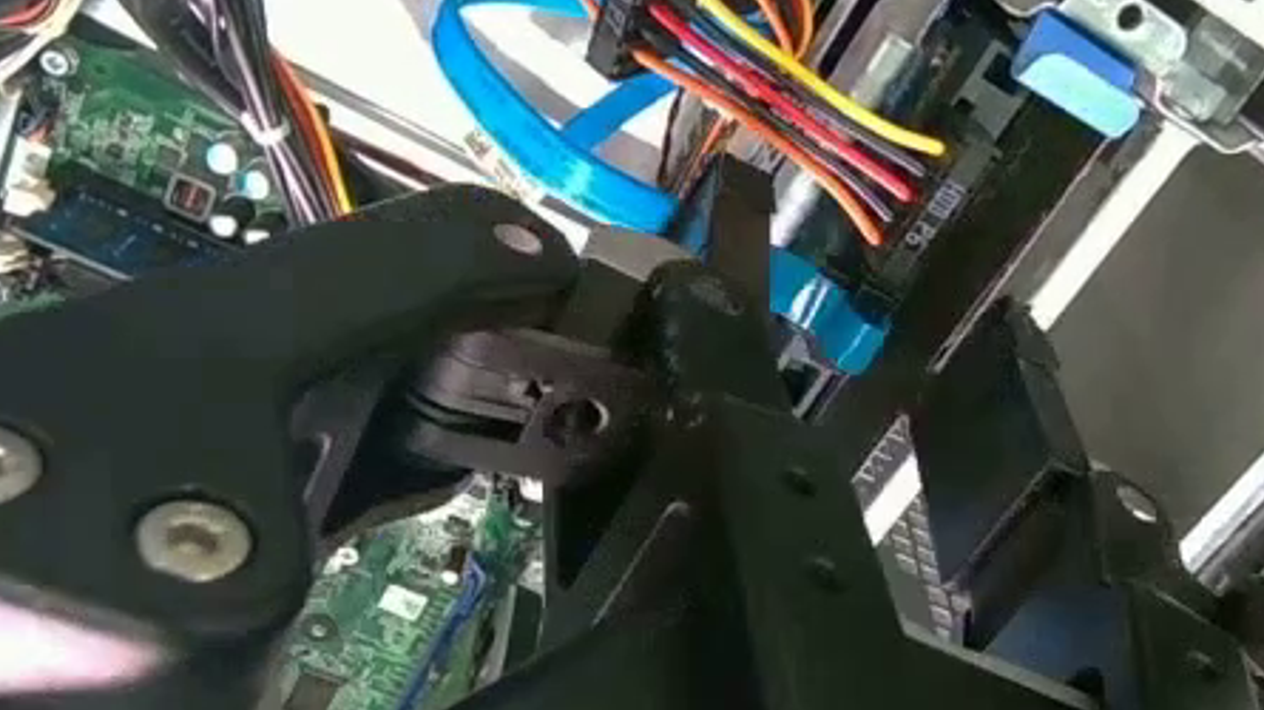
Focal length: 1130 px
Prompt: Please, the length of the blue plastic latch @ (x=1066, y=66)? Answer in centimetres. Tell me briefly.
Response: Around 1.7 cm long.

